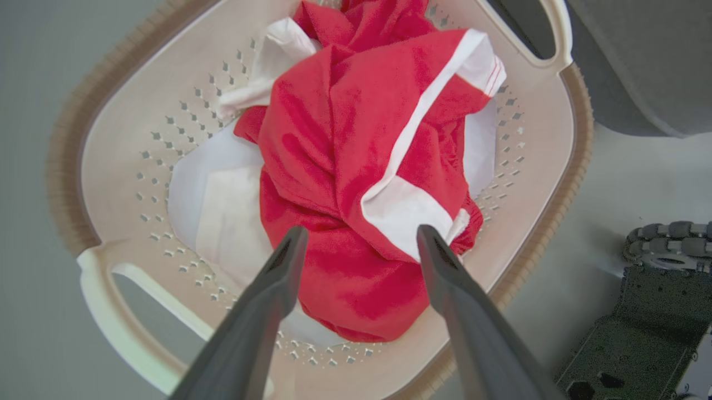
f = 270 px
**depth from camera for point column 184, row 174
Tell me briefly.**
Maybe 20 cm.

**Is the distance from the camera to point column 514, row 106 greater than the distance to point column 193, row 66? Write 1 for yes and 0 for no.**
1

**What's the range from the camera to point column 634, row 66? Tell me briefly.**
About 25 cm.

